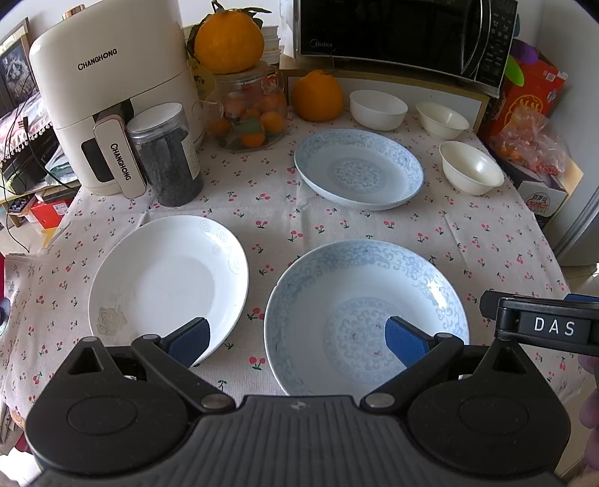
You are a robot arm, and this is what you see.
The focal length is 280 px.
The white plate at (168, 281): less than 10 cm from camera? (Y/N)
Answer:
N
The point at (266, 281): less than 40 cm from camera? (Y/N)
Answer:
Y
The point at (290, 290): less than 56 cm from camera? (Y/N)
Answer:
Y
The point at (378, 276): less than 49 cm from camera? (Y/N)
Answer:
Y
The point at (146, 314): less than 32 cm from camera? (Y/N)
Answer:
Y
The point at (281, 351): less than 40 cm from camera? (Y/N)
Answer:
Y
